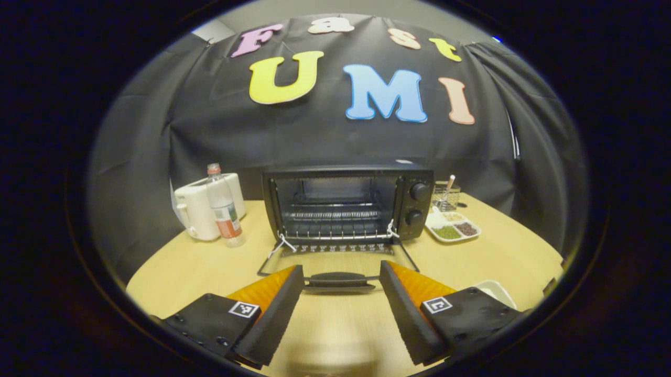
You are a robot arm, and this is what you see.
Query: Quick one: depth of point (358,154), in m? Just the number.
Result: 0.658
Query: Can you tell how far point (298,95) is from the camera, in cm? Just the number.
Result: 55.6
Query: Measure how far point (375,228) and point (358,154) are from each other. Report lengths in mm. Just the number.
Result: 370
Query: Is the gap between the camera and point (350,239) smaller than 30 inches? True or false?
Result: true
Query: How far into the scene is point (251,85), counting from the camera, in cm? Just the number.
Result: 53.5
